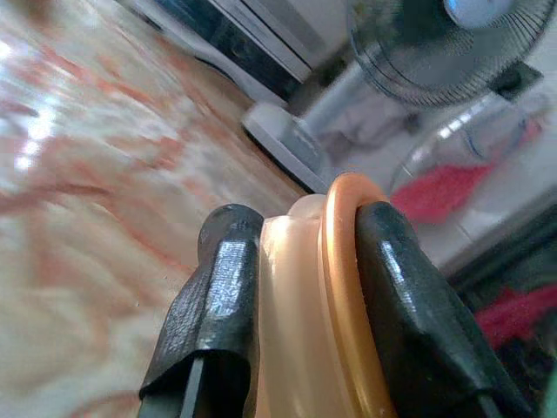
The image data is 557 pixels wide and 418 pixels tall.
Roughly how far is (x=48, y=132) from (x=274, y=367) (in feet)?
0.82

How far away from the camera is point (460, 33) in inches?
20.64

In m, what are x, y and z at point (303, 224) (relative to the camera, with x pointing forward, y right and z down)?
(0.090, 0.005, 0.004)

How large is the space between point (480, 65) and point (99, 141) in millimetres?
528

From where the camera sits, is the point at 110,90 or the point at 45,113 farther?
the point at 110,90

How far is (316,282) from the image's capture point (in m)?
0.08

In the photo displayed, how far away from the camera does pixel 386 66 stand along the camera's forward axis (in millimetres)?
560

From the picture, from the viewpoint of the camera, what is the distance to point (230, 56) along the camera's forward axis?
0.78 meters

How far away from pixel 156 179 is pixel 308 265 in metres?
0.25

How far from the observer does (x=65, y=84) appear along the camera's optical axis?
30.0 centimetres

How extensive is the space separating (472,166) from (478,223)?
0.13 metres

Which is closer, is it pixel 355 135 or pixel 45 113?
pixel 45 113

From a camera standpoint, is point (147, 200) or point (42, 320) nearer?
point (42, 320)

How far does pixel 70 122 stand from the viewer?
26.8 cm

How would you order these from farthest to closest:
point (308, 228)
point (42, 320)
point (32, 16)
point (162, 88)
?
1. point (162, 88)
2. point (32, 16)
3. point (42, 320)
4. point (308, 228)

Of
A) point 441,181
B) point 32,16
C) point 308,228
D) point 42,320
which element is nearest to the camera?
point 308,228

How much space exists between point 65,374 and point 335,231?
0.14 metres

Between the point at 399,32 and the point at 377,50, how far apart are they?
0.129 feet

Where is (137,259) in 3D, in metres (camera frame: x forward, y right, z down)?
(0.224, -0.092, 0.032)

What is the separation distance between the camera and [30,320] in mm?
155

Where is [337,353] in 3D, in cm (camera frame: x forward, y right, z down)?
(6.8, 1.1, 2.8)

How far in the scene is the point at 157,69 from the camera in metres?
0.47

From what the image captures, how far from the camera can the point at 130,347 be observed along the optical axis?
0.18 metres
